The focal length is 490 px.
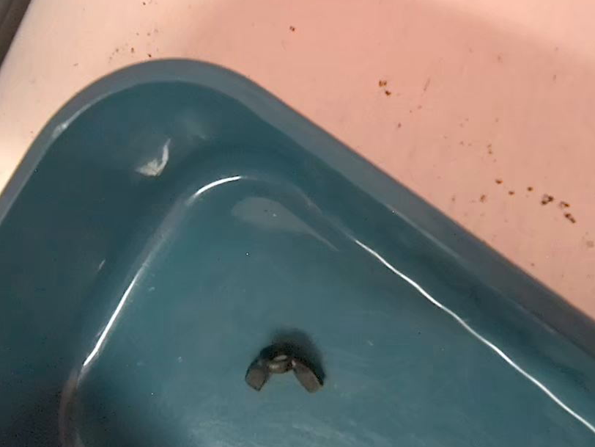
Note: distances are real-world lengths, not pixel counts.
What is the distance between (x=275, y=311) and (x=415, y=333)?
0.050 m

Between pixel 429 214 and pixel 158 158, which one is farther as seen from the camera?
pixel 158 158

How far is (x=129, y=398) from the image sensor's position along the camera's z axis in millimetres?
196

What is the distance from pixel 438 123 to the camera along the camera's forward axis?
6.72 inches

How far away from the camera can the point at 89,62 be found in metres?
0.219

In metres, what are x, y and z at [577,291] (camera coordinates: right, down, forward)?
(0.086, 0.019, 0.154)

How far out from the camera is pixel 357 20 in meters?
0.183

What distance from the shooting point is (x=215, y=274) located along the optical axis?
189 millimetres

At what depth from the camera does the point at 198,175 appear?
7.55 inches

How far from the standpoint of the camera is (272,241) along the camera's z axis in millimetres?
183

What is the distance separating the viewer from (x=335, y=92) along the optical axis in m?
0.183

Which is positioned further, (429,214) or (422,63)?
(422,63)

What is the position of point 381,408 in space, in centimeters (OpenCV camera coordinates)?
(2.8, 5.8, 16.7)

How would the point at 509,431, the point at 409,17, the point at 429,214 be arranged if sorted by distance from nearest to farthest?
the point at 429,214
the point at 509,431
the point at 409,17

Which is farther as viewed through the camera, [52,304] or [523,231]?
[52,304]

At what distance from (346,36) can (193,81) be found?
0.078 meters

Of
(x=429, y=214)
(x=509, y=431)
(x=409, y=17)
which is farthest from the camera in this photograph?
(x=409, y=17)

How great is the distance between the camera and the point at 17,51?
0.233 meters

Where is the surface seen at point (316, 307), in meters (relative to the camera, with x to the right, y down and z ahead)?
(0.006, 0.028, 0.177)

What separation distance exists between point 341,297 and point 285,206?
0.037m

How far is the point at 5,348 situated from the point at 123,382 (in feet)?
0.148

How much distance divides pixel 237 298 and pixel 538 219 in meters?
0.108
